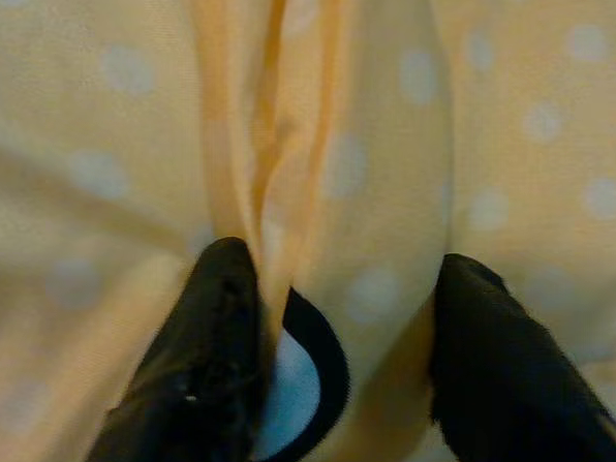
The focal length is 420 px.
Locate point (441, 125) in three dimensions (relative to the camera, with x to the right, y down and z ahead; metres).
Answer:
(0.028, -0.022, 0.087)

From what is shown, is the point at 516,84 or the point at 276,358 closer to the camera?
the point at 276,358

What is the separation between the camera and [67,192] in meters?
0.086

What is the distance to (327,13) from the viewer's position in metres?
0.076

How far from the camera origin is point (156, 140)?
0.088m

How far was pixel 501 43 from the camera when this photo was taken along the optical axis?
0.096 m

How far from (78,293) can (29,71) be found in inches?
1.79

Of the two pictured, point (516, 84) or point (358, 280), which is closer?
point (358, 280)

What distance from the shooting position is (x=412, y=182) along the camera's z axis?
0.081 metres

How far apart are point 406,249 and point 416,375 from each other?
0.087 feet

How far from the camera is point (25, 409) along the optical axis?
88mm

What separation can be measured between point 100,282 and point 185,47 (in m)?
0.053

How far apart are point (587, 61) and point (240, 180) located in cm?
8.6

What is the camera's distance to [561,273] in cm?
9.9

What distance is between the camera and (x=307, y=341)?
7.4 cm

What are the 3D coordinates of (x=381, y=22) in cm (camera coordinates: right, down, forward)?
(1.4, -3.8, 7.7)

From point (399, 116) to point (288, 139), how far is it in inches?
0.84

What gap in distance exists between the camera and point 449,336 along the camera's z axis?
7.7cm

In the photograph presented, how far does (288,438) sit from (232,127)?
0.061m

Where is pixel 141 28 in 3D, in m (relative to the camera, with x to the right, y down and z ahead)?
(-0.034, -0.042, 0.086)

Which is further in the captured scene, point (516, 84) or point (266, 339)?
point (516, 84)
